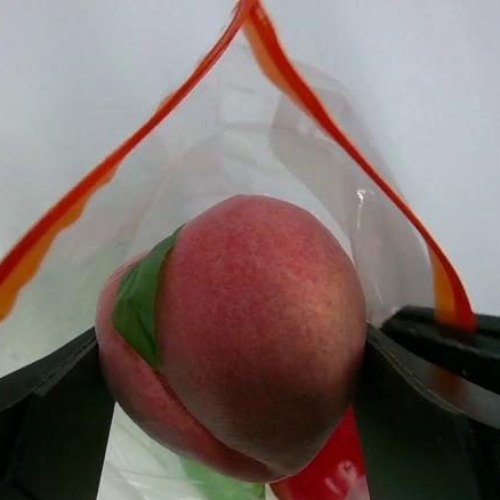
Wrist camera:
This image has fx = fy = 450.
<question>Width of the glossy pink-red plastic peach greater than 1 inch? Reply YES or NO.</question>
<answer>YES.</answer>
